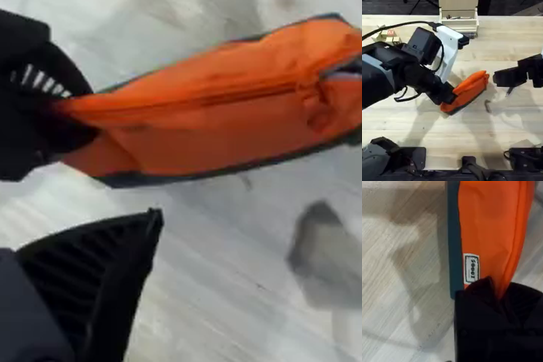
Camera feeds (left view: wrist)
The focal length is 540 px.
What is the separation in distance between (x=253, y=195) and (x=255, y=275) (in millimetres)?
58

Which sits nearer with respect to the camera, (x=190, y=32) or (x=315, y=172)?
(x=315, y=172)

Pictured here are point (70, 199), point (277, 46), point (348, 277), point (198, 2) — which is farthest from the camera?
point (70, 199)

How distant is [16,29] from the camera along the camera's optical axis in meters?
0.319

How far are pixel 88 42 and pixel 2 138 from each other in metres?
0.178

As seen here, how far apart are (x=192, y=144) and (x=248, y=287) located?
119 mm

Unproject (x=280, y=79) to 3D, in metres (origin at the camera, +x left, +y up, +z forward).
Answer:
(-0.053, 0.055, 0.286)

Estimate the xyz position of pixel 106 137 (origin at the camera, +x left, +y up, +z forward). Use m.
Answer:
(0.046, 0.028, 0.356)

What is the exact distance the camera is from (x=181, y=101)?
0.310 metres

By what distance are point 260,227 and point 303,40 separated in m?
0.143

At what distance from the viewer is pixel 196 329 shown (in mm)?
413

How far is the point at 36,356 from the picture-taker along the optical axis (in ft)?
0.385

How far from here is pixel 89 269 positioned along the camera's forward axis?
15.5 cm

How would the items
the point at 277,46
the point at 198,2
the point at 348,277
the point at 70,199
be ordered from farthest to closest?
the point at 70,199 → the point at 198,2 → the point at 348,277 → the point at 277,46

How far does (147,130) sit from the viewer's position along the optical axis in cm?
33.6

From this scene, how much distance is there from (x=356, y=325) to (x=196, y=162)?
0.511 ft

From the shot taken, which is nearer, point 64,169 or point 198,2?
point 198,2

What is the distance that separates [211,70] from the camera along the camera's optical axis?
12.22 inches

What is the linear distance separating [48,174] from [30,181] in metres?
0.019

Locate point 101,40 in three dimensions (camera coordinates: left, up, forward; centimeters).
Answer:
(6.1, 11.1, 44.4)

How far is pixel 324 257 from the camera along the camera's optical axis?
367 millimetres

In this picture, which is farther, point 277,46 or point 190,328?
point 190,328

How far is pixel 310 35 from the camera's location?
0.305m
